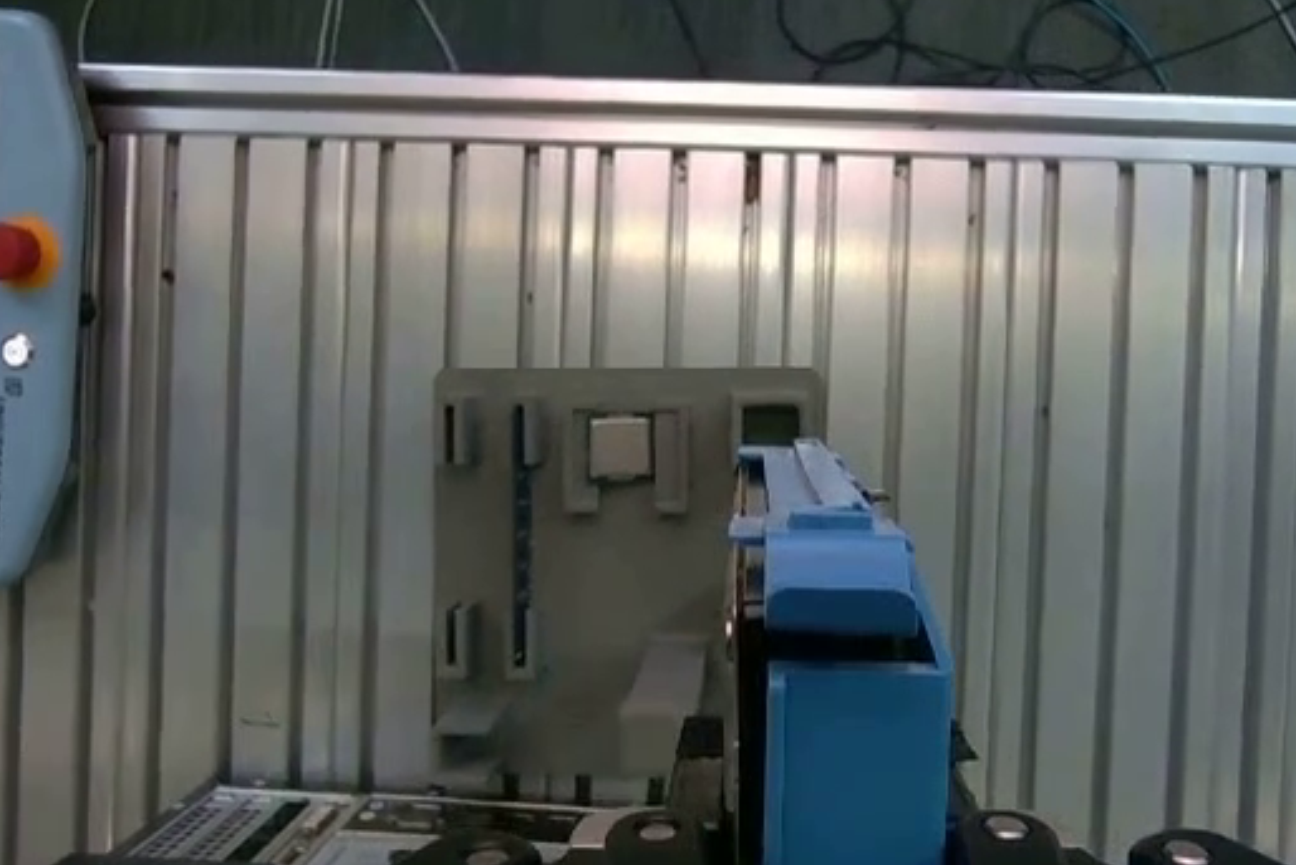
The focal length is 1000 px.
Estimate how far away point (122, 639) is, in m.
0.55
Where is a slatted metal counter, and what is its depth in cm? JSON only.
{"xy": [1209, 520], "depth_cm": 53.4}
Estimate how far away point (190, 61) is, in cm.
140.6
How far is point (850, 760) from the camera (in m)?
0.11
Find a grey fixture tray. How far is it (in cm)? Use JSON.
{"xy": [591, 571], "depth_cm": 53.3}
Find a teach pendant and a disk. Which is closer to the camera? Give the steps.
Teach pendant: pixel (1, 341), depth ≈ 50.7 cm
Disk: pixel (835, 697), depth ≈ 11.4 cm
Depths: 11.4 < 50.7
Answer: disk
